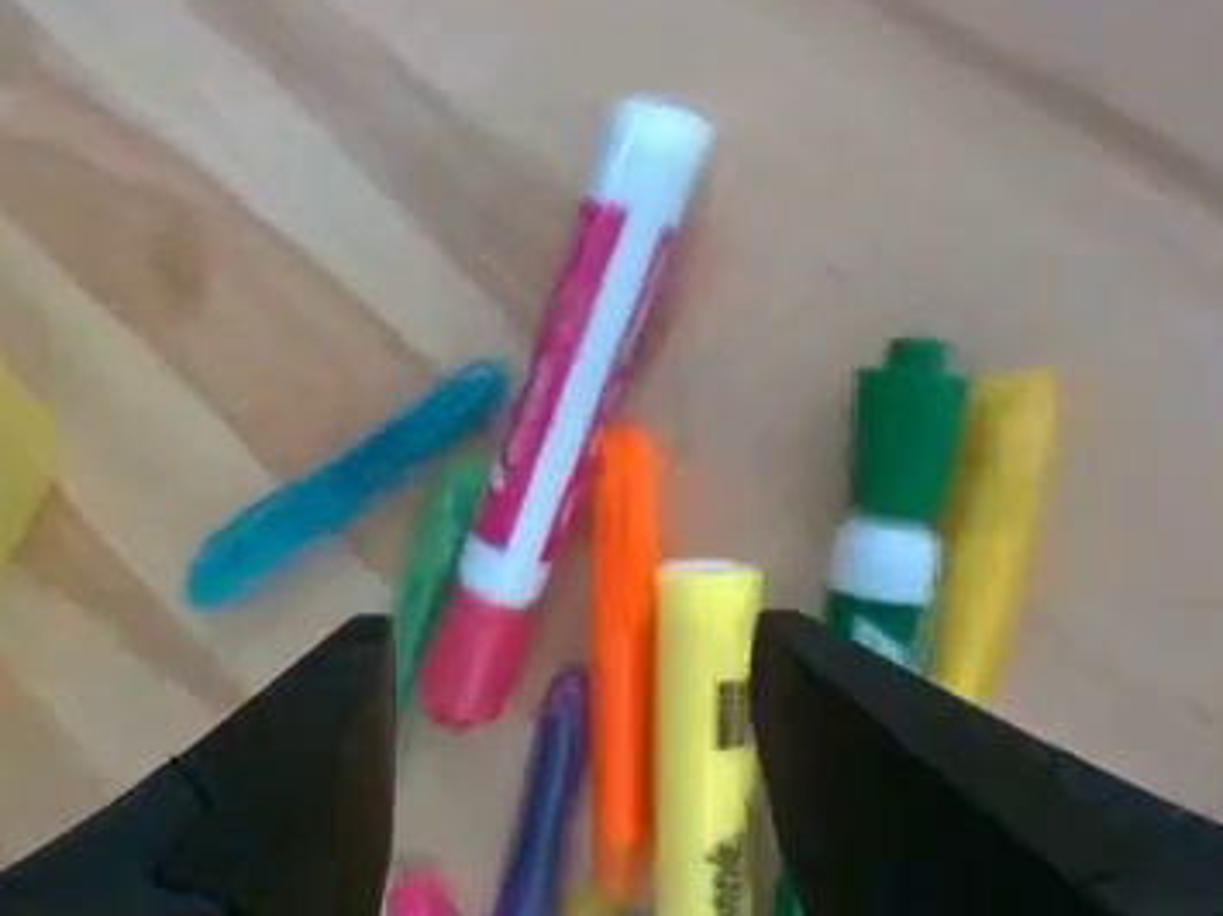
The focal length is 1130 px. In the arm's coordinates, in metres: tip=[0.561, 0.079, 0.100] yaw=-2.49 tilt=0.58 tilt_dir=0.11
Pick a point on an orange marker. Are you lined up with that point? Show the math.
Orange marker: pixel (621, 662)
Where the gripper would land: (824, 556)
Error right in the picture ≈ -0.036 m
Error up in the picture ≈ -0.022 m
Picture right, in the arm's axes = (cos(yaw), sin(yaw)) = (cos(-2.49), sin(-2.49)) = (-0.795, -0.606)
Picture up, in the arm's axes = (-sin(yaw), cos(yaw)) = (0.606, -0.795)
Move = error right × picture right + error up × picture up = -0.036 × (-0.795, -0.606) + (-0.022) × (0.606, -0.795) = (0.015, 0.039) m
New position = tip + move = (0.561, 0.079) + (0.015, 0.039) = (0.576, 0.118) m
Length of the move = √(0.015² + 0.039²) = 0.042 m
Lined up (within 0.02 m)? 0.042 ≥ 0.02, so no
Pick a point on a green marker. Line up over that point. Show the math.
Green marker: pixel (883, 573)
Where the gripper would land: (824, 556)
Error right in the picture ≈ 0.011 m
Error up in the picture ≈ -0.001 m
Picture right, in the arm's axes = (cos(yaw), sin(yaw)) = (cos(-2.49), sin(-2.49)) = (-0.795, -0.606)
Picture up, in the arm's axes = (-sin(yaw), cos(yaw)) = (0.606, -0.795)
Move = error right × picture right + error up × picture up = 0.011 × (-0.795, -0.606) + (-0.001) × (0.606, -0.795) = (-0.009, -0.006) m
New position = tip + move = (0.561, 0.079) + (-0.009, -0.006) = (0.552, 0.073) m
Length of the move = √((-0.009)² + (-0.006)²) = 0.011 m
Lined up before the move (within 0.02 m)? 0.011 < 0.02, so yes
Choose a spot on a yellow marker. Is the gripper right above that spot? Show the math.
Yellow marker: pixel (707, 590)
Where the gripper would land: (824, 556)
Error right in the picture ≈ -0.018 m
Error up in the picture ≈ -0.006 m
Picture right, in the arm's axes = (cos(yaw), sin(yaw)) = (cos(-2.49), sin(-2.49)) = (-0.795, -0.606)
Picture up, in the arm's axes = (-sin(yaw), cos(yaw)) = (0.606, -0.795)
Move = error right × picture right + error up × picture up = -0.018 × (-0.795, -0.606) + (-0.006) × (0.606, -0.795) = (0.011, 0.016) m
New position = tip + move = (0.561, 0.079) + (0.011, 0.016) = (0.572, 0.095) m
Length of the move = √(0.011² + 0.016²) = 0.019 m
Lined up (within 0.02 m)? 0.019 < 0.02, so yes
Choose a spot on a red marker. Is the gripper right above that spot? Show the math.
Red marker: pixel (652, 139)
Where the gripper would land: (824, 556)
Error right in the picture ≈ -0.028 m
Error up in the picture ≈ 0.072 m
Picture right, in the arm's axes = (cos(yaw), sin(yaw)) = (cos(-2.49), sin(-2.49)) = (-0.795, -0.606)
Picture up, in the arm's axes = (-sin(yaw), cos(yaw)) = (0.606, -0.795)
Move = error right × picture right + error up × picture up = -0.028 × (-0.795, -0.606) + 0.072 × (0.606, -0.795) = (0.066, -0.040) m
New position = tip + move = (0.561, 0.079) + (0.066, -0.040) = (0.627, 0.039) m
Length of the move = √(0.066² + (-0.040)²) = 0.077 m
Lined up (within 0.02 m)? 0.077 ≥ 0.02, so no
